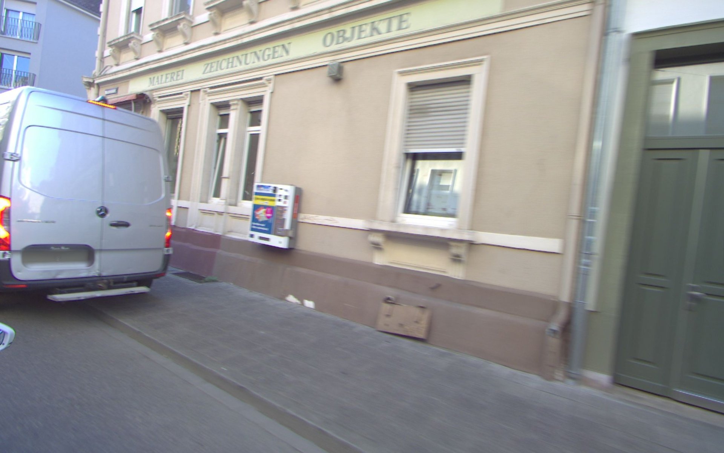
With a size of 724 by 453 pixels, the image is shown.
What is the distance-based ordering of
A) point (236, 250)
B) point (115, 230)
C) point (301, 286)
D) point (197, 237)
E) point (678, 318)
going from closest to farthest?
1. point (678, 318)
2. point (115, 230)
3. point (301, 286)
4. point (236, 250)
5. point (197, 237)

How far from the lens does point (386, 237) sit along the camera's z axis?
5390mm

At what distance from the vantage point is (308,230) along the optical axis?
6.30 metres

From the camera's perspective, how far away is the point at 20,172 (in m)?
4.03

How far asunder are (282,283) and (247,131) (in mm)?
3445

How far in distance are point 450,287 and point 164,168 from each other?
4.31m

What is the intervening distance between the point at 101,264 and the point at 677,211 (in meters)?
6.56

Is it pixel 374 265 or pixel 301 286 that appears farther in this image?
pixel 301 286

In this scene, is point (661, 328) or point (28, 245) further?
point (28, 245)

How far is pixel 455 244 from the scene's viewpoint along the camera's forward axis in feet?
15.6

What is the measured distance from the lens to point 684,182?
3.72m

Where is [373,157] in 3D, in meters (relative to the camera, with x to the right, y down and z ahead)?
(0.15, -1.16, 5.63)

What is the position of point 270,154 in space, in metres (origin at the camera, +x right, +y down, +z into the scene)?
(-1.73, -1.47, 6.92)

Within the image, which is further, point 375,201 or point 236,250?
point 236,250

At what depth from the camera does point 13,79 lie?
2047 centimetres

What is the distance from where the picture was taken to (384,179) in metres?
5.46

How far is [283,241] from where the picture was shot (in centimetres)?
623

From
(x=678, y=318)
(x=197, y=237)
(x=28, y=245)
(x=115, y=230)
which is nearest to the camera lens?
(x=678, y=318)

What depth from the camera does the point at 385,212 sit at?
18.0ft

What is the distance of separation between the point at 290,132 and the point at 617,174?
198 inches

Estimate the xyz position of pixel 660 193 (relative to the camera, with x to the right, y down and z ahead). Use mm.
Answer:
(3051, -422, 3831)

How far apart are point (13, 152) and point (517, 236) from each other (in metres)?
5.70

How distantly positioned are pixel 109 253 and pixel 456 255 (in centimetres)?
442
